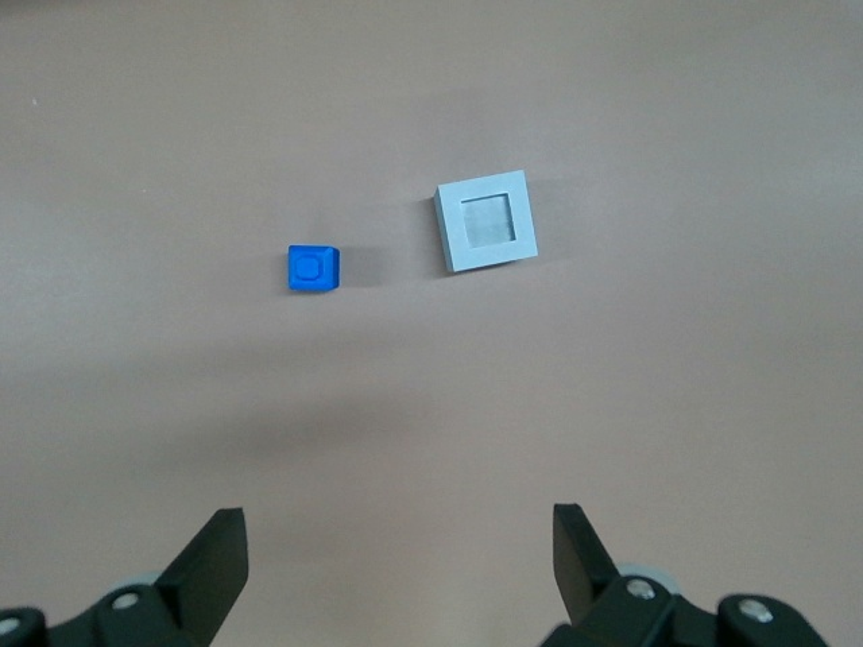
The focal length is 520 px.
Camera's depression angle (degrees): 85
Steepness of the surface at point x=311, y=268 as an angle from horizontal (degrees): 8
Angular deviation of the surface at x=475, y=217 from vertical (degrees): 89
